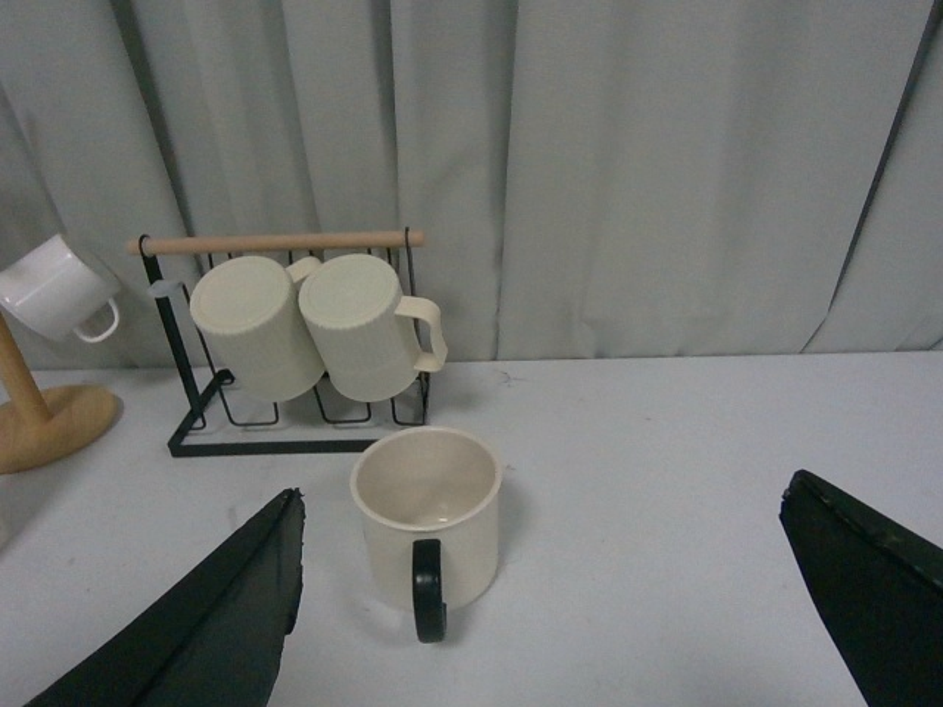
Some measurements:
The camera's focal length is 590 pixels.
Query: Which sideways direction should the gripper take to line up with the rack located at (391, 242)?
Result: left
Query: gripper needs to avoid the cup — move left or right?
Result: right
Query: Take the cup as the reference point: in the frame, is the rack located at (391, 242) up or down from it?
Result: up
